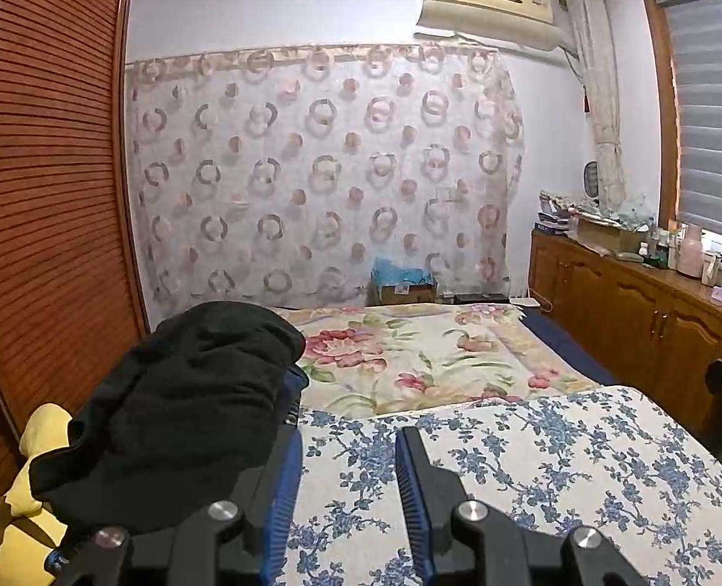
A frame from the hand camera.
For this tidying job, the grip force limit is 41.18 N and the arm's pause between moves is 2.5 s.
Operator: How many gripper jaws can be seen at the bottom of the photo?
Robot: Two jaws
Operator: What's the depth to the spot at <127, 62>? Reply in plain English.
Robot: From the viewpoint of this photo, the spot at <127, 62> is 160.5 cm away.
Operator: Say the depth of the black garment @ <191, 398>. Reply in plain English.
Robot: From where the picture was taken, the black garment @ <191, 398> is about 25.3 cm away.
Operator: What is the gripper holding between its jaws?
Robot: The gripper isn't holding anything between its jaws.
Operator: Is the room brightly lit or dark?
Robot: Brightly lit
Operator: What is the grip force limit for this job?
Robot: The grip force limit is 41.18 N.
